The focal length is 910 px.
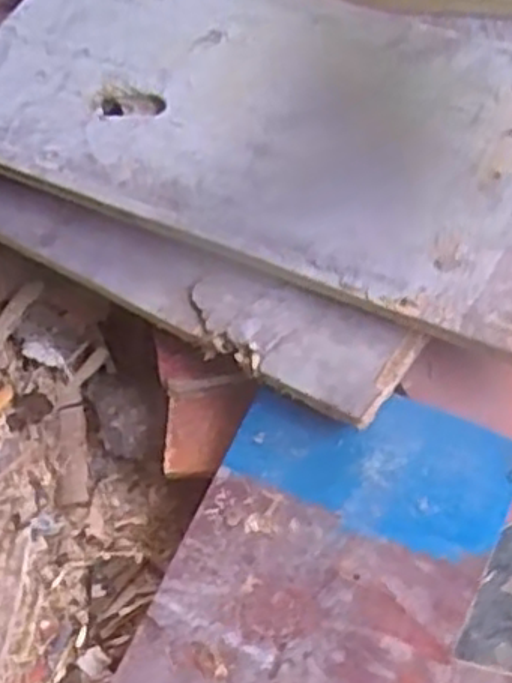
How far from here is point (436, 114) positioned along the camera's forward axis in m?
0.626

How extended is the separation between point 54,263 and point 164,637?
25.8 centimetres

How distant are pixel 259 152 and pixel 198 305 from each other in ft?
0.392

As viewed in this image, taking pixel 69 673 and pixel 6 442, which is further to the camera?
pixel 6 442

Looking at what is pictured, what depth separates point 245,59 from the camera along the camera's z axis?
669mm

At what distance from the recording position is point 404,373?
54.6 cm

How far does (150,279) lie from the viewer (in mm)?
588

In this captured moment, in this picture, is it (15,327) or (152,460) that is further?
(15,327)

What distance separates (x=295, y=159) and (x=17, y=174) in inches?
7.26

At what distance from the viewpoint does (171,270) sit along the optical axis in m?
0.587

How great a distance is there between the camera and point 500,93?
62.7cm

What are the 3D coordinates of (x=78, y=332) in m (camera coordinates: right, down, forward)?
(-0.121, -0.005, 0.633)

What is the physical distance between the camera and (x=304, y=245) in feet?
1.896

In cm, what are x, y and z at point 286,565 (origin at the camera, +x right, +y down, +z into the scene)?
(1.7, 12.7, 50.4)

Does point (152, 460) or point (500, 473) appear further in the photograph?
point (152, 460)

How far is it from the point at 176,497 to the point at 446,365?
188mm

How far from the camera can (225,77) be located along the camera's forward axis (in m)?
0.660

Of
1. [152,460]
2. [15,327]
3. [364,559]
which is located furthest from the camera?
[15,327]

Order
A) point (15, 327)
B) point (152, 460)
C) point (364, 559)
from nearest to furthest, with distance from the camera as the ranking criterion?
point (364, 559)
point (152, 460)
point (15, 327)

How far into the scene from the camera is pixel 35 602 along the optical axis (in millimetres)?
540

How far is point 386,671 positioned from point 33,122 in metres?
0.428

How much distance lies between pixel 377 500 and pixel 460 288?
5.51 inches

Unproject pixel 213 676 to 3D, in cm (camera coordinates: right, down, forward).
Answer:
(-2.3, 18.3, 48.3)
